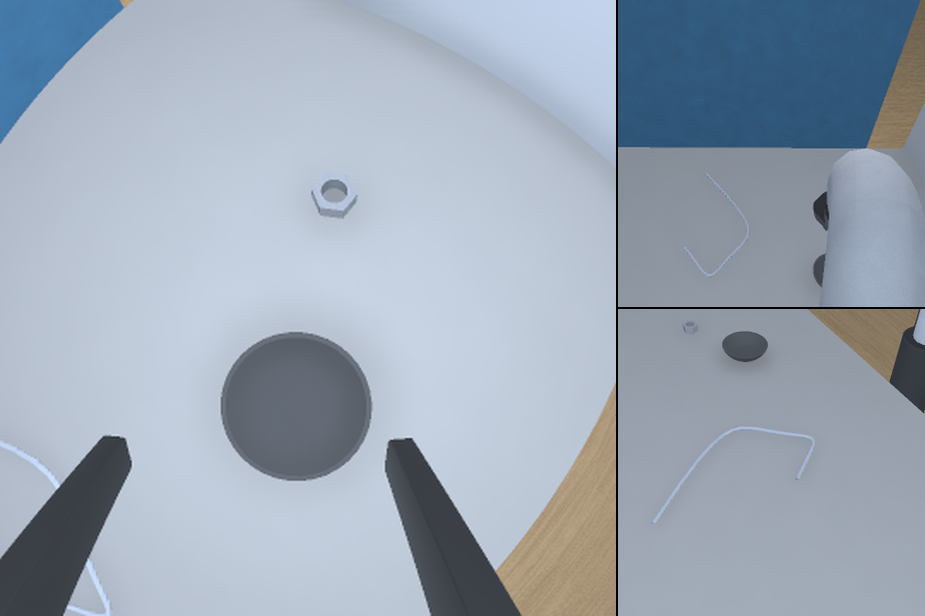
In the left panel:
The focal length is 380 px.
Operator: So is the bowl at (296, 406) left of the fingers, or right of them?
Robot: right
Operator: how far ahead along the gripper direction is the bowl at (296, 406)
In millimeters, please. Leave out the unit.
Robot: 112
